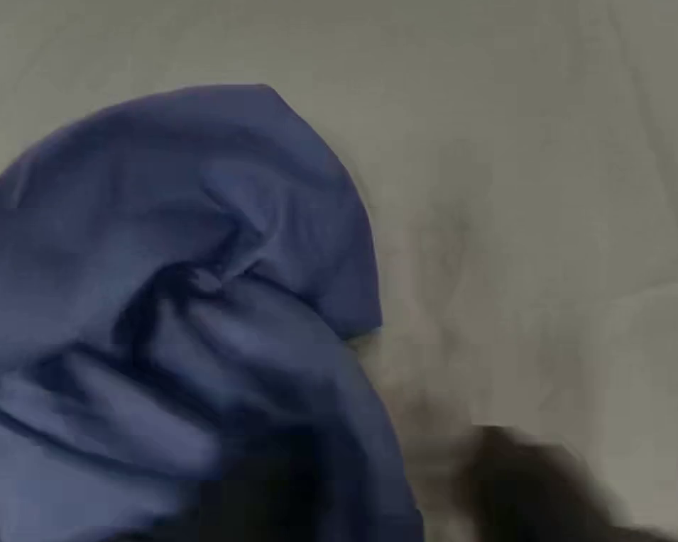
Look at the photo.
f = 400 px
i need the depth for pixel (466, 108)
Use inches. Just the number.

6.4

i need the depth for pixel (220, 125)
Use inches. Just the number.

4.5

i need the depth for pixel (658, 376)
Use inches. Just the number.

4.1

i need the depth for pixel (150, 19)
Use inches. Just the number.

9.4

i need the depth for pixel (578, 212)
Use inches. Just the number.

5.3

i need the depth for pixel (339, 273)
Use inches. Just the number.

4.7

